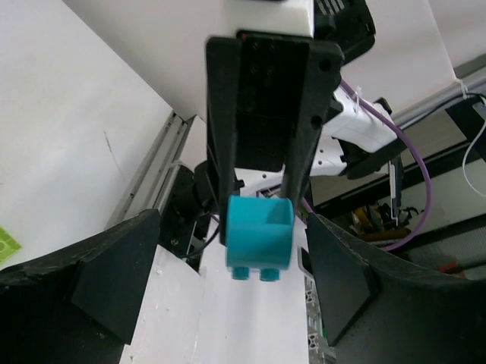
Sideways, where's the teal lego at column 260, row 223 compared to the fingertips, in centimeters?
1.5 centimeters right
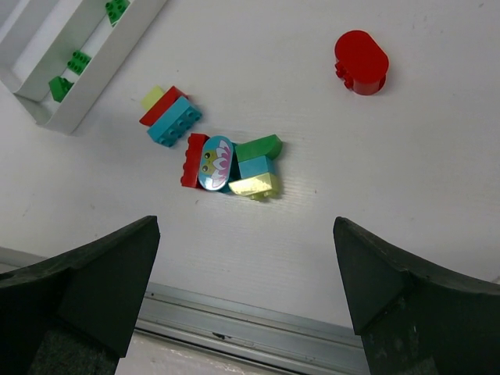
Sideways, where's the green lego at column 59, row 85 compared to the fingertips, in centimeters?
27.3 centimeters left
